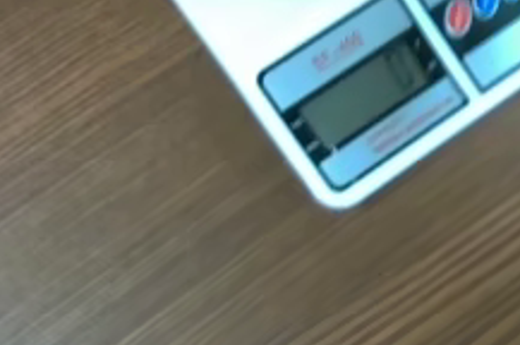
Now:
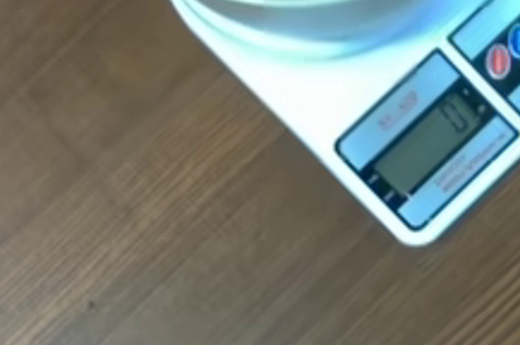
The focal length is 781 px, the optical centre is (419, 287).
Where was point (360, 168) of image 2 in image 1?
[284, 109]
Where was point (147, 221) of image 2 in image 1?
[19, 127]
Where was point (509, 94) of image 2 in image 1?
[464, 55]
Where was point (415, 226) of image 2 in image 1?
[337, 185]
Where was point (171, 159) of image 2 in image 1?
[59, 57]
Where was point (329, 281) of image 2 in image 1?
[228, 232]
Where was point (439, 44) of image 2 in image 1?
out of view
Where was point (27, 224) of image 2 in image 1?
out of view
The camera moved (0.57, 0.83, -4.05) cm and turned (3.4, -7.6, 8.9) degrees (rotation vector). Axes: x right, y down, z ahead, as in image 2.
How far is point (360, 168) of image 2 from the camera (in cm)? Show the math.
In image 1: (284, 109)
Lens distortion: small
Without the rotation = (284, 109) rotated by (-3.4, 7.6, -8.9) degrees = (368, 174)
Parallax in x = 368 − 360 = 8 px, too small to triangulate
Estimated depth ≈ 34.8 cm
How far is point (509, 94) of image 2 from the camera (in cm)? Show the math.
In image 1: (464, 55)
Lens distortion: small
Without the rotation = (464, 55) rotated by (-3.4, 7.6, -8.9) degrees = (534, 90)
Parallax in x = 534 − 509 = 25 px
Pixels from centre = 534 − 419 = 115 px
Depth = (focal length × move right − pixels from centre × move ahead) / parallax = (781 × 0.57 − 115 × (-4.05)) / 25 = (445.17 − (-465.75)) / 25 = 910.92 / 25 = 36.4 cm
